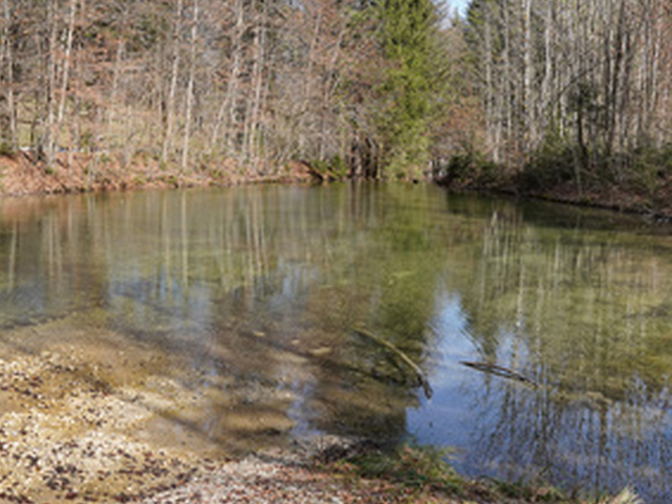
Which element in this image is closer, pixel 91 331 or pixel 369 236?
pixel 91 331

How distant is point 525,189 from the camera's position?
1348 inches

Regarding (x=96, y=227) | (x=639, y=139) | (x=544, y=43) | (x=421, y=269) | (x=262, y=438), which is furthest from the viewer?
(x=544, y=43)

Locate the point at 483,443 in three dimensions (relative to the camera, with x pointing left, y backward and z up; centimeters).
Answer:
(-95, -714, -131)

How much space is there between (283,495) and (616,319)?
288 inches

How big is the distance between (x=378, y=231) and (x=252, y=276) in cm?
735

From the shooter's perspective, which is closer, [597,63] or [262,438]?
[262,438]

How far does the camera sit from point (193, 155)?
36.7 m

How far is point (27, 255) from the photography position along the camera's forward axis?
1509cm

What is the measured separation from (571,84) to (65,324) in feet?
85.4

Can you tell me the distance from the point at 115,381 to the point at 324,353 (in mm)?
2300

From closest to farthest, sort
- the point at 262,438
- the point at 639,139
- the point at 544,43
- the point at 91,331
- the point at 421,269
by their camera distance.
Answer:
the point at 262,438 < the point at 91,331 < the point at 421,269 < the point at 639,139 < the point at 544,43

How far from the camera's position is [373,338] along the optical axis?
33.6 ft

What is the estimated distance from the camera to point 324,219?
23.7 metres

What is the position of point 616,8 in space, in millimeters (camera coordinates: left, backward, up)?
(-8051, -31471, 7321)

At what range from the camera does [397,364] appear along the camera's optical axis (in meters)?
9.22

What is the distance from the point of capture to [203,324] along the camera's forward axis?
10529 millimetres

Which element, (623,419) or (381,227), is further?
(381,227)

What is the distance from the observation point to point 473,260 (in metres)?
16.9

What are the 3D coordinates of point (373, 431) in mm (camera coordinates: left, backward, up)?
(-215, -7223, -1270)

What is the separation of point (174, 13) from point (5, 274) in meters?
22.7

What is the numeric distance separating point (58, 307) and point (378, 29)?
30.9 metres

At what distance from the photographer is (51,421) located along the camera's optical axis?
6.62 m
